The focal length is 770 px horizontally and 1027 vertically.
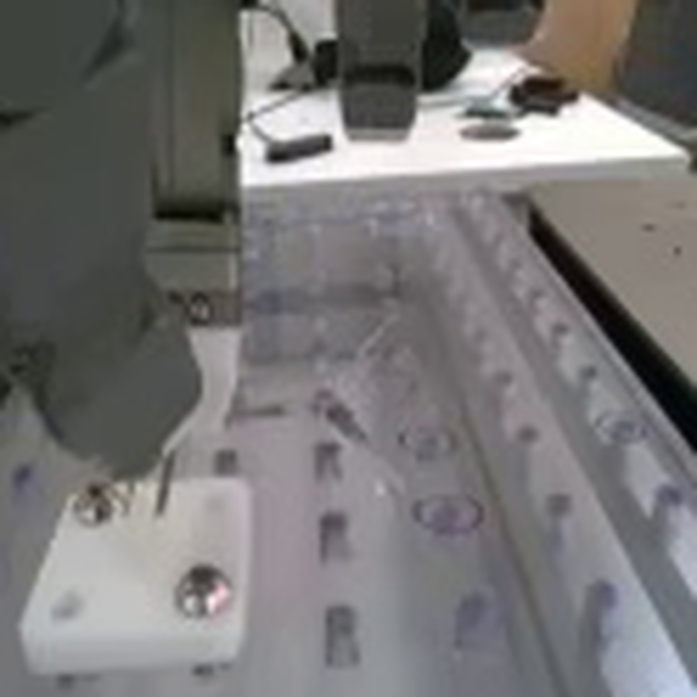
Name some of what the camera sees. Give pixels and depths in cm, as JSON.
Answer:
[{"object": "block", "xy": [103, 632], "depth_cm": 13.4}, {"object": "screw", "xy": [205, 593], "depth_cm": 13.9}]

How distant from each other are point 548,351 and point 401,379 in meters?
0.045

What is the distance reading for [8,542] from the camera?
0.165m

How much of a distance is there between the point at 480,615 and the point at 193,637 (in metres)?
0.053

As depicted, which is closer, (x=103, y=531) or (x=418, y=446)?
(x=103, y=531)

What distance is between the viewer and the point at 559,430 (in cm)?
19.5

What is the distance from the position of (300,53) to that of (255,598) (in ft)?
3.087

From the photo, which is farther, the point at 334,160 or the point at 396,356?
the point at 334,160

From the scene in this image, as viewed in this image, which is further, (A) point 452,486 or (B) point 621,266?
(B) point 621,266

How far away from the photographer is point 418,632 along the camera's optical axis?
143 millimetres

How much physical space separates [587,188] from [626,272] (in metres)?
0.090

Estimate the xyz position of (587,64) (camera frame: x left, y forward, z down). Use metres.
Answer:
(-0.782, 2.508, -0.702)

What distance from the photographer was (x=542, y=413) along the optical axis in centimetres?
20.1

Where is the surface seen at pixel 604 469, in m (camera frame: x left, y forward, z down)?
(-0.059, 0.181, 0.021)

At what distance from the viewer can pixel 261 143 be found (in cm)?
76.2

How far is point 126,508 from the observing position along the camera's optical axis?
6.29 inches

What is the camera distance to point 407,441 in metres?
0.194

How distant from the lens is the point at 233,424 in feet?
0.666
